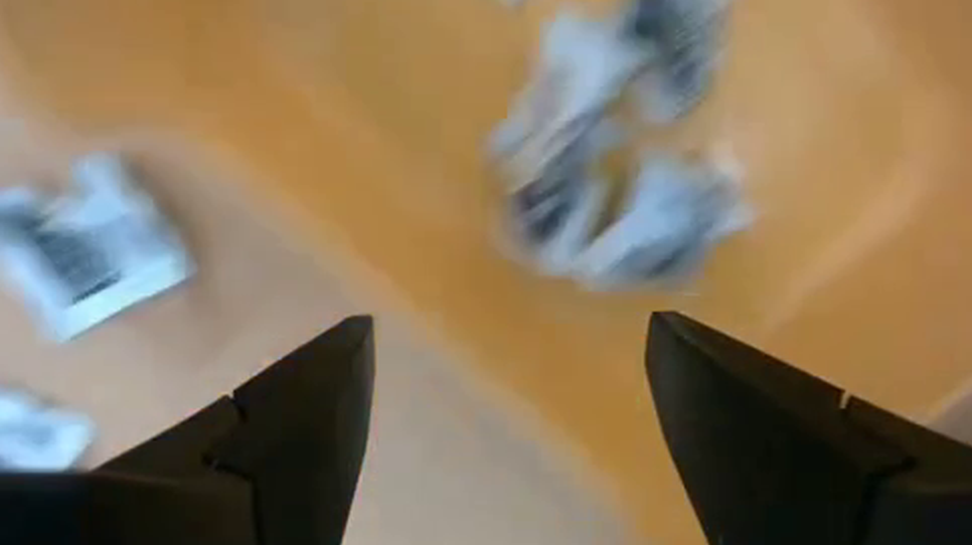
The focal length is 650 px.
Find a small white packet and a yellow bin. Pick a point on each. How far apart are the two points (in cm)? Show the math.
Small white packet: at (83, 246), depth ~ 18.4 cm
Yellow bin: at (234, 3), depth ~ 16.7 cm
Difference in the image plane ~ 8.0 cm
Depth difference = 18.4 - 16.7 = 1.7 cm
Distance = sqrt(difference in the image plane**2 + depth difference**2) = sqrt(8.0**2 + 1.7**2) = 8.2 cm
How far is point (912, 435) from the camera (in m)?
0.06
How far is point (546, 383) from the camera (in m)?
0.20
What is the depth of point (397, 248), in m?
0.19
